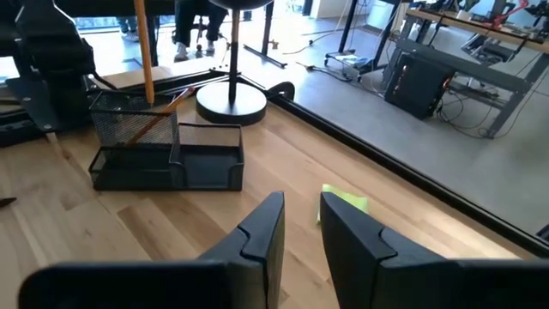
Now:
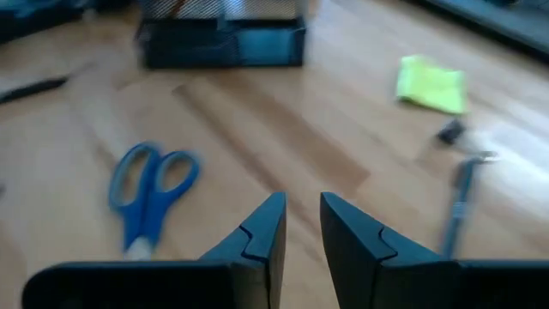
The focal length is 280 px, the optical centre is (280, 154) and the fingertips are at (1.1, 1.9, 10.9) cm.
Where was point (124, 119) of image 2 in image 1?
[66, 241]
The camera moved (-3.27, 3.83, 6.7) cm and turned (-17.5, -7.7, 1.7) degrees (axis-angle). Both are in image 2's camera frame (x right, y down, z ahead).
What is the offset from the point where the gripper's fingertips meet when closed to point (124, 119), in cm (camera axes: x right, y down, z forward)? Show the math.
In image 1: (66, 241)
Lens distortion: small
With the camera's turn undone = (66, 241) rotated by (17.5, 7.7, -1.7) degrees = (129, 154)
Shift in y = 154 - 119 = 35 px
Pixels from centre = 154 - 154 = 0 px
Depth = (focal length · move down - pixels from centre · move ahead) / shift = (280 · 3.83 - 0 · 6.7) / 35 = (1072.4 - 0) / 35 = 1072.4 / 35 = 30.6 cm
Right of the camera ≈ -17.2 cm
Down from the camera ≈ -3.9 cm
From the fingertips = (right, down, depth) - fingertips = (-17.2, -3.9, 30.6) - (1.1, 1.9, 10.9) = (-18.3, -5.8, 19.7) cm
Between the fingers? no
